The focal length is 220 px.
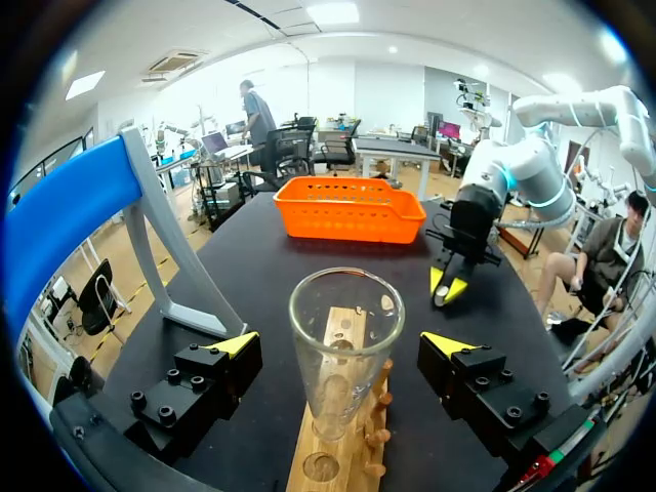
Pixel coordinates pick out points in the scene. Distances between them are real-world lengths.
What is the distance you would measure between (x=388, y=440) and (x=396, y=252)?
320mm

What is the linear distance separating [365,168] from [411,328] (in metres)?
1.614

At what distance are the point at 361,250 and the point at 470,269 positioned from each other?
0.201 metres

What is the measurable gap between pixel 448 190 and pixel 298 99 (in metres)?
3.822

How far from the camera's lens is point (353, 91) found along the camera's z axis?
3811 mm

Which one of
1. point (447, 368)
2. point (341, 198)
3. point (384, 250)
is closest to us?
point (447, 368)

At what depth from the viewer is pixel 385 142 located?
1.830 metres

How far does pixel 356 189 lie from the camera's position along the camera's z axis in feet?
1.651

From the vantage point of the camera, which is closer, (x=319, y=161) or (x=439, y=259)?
(x=439, y=259)

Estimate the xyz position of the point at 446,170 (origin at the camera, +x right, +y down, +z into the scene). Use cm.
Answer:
(244.2, -195.0, 423.0)

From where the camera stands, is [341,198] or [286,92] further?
[286,92]

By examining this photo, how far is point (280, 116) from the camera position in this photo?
168.80 inches

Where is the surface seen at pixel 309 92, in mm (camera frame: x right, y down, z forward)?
(-672, -3740, 3900)

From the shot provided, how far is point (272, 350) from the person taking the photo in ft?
0.796

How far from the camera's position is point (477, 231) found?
28.0 centimetres

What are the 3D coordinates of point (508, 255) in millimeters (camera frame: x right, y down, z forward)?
(1693, -9, 1682)

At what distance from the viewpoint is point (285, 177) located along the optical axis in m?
1.604

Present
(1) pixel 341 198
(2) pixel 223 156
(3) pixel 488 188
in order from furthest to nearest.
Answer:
1. (2) pixel 223 156
2. (1) pixel 341 198
3. (3) pixel 488 188

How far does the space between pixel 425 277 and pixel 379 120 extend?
194.78 inches

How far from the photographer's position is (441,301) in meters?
0.287

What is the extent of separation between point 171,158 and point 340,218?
11.187 ft

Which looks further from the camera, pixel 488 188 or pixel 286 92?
pixel 286 92

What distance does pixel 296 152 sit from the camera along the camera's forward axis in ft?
6.644
